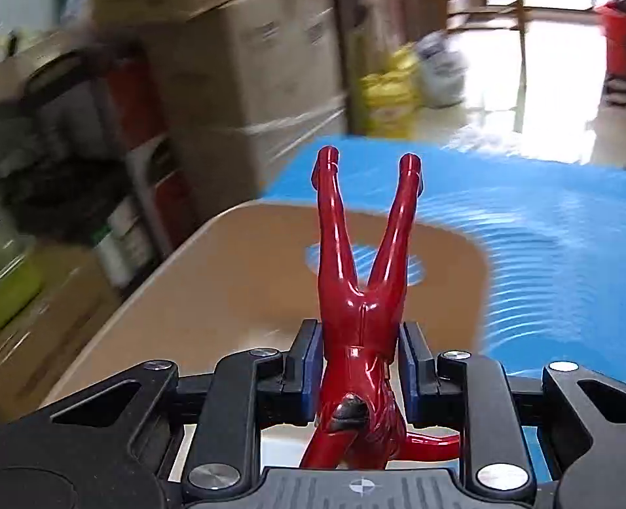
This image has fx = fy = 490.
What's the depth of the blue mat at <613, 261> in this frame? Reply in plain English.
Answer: Its depth is about 39.1 cm.
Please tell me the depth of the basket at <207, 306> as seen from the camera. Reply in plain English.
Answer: About 34.9 cm.
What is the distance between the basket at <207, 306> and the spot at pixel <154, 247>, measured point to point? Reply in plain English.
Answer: That's roughly 90.2 cm.
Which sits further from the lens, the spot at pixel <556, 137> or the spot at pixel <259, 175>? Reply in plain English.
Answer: The spot at pixel <556, 137> is deeper.
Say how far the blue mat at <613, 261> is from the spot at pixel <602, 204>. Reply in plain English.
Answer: That's roughly 9.2 cm.
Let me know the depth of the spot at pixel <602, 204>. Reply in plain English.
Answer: 45.4 cm, roughly.
